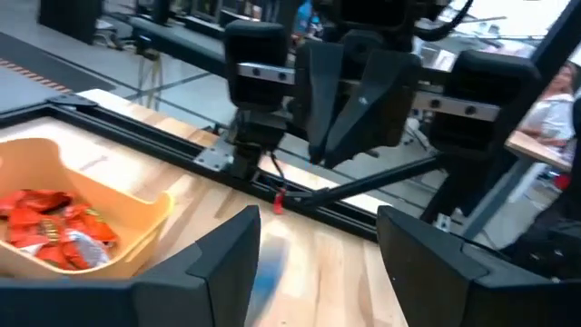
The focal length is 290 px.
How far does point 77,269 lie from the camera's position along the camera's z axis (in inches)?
11.58

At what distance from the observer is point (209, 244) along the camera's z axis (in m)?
0.073

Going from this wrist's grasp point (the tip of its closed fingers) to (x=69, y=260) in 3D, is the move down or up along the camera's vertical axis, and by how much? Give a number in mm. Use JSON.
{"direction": "down", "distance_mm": 76}

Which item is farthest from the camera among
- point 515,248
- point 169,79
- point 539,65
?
point 169,79

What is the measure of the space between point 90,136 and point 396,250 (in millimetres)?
595

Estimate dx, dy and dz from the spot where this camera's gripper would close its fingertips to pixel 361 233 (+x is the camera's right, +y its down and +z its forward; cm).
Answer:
(12.1, 11.0, 45.2)

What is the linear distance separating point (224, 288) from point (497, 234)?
10.882ft

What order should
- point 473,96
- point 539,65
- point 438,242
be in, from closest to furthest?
point 438,242 → point 473,96 → point 539,65

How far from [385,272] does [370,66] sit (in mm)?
426

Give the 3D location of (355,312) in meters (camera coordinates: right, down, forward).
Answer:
(0.086, 0.200, 0.402)

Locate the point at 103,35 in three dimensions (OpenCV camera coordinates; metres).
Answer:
(-2.479, -1.701, 3.796)

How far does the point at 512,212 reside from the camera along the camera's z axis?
318.1 centimetres

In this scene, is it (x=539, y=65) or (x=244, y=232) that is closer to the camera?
(x=244, y=232)

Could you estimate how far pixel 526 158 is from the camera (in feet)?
6.267

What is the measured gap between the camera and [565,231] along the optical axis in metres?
0.520

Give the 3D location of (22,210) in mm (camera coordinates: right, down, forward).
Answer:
(-303, 49, 326)

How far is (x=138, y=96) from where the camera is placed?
2.861 m

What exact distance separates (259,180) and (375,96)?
445mm

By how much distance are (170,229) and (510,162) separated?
2.362 metres

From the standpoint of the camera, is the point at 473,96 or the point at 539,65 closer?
the point at 473,96

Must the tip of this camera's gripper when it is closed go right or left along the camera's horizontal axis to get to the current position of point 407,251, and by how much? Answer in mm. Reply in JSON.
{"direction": "right", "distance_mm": 22}

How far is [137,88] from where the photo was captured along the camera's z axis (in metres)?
3.023

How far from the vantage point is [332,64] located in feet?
0.548

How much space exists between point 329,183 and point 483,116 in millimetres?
537

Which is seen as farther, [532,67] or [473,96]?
[473,96]

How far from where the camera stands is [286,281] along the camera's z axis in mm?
407

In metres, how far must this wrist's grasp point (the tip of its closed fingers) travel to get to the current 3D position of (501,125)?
0.136
